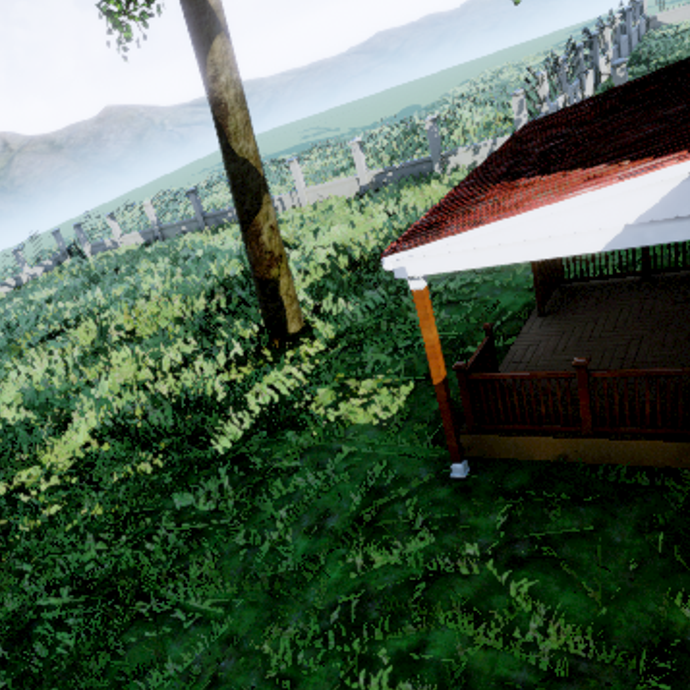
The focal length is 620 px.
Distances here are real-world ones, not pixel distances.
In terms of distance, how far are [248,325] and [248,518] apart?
26.5ft

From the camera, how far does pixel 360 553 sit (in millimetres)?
7260

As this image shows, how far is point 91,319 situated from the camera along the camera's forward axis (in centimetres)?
2122

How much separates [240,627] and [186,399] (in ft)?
21.4

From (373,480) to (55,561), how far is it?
525cm

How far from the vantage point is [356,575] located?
7.16 meters

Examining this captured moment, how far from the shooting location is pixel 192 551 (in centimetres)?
843

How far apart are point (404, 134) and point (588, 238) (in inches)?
1307

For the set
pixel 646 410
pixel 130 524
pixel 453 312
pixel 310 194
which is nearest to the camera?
pixel 646 410

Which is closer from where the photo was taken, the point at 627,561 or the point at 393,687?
the point at 393,687

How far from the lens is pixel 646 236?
20.3 feet

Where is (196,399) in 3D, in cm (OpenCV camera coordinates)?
(-324, 119, 1302)

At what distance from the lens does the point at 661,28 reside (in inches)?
1796

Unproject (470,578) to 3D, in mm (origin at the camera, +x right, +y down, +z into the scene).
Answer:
(1374, 2604, 6720)

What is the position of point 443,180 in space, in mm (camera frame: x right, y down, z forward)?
(3493, -5908, 25250)

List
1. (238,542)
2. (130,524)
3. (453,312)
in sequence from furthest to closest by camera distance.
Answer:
(453,312) > (130,524) > (238,542)

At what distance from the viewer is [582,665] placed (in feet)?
17.9

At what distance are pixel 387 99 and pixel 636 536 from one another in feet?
250

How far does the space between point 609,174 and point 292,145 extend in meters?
62.1

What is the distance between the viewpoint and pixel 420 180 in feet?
84.2

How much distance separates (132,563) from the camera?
27.7 ft

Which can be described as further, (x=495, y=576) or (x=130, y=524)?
(x=130, y=524)
